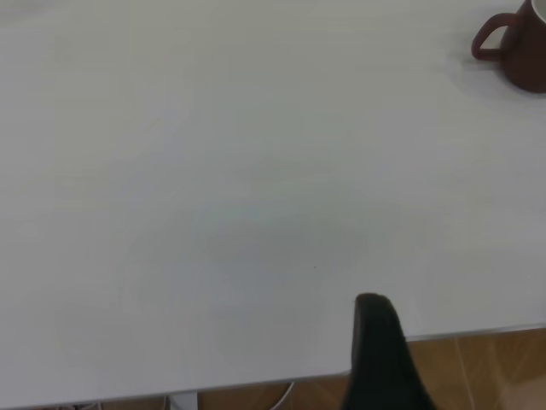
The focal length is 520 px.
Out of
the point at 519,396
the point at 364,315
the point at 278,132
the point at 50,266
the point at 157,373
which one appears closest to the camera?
the point at 364,315

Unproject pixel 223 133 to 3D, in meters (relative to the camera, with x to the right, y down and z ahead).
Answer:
(-0.054, -0.076, 0.513)

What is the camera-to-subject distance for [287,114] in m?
0.520

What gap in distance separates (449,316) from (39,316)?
34.3cm

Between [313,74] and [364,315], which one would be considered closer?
[364,315]

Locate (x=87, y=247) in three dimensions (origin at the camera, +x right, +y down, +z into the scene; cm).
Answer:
(-17.1, 3.2, 47.0)

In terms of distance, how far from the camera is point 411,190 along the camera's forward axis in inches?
18.95

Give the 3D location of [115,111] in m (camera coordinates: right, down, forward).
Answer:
(-0.164, -0.100, 0.528)

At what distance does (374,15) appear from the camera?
1.857ft

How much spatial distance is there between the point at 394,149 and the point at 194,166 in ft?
0.630

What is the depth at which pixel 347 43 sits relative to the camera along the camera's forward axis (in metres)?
0.553

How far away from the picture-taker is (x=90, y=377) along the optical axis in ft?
1.393

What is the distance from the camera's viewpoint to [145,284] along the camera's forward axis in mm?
454

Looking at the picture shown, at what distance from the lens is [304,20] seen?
1.859 feet

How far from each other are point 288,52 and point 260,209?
182 millimetres

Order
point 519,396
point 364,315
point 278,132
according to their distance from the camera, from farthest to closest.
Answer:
point 519,396
point 278,132
point 364,315

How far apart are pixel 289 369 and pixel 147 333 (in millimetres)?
122

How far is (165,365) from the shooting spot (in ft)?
1.400

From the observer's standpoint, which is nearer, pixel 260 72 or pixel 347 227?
pixel 347 227

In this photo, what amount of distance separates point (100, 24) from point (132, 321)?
333 mm

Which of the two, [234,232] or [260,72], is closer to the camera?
[234,232]

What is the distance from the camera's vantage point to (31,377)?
1.399 feet
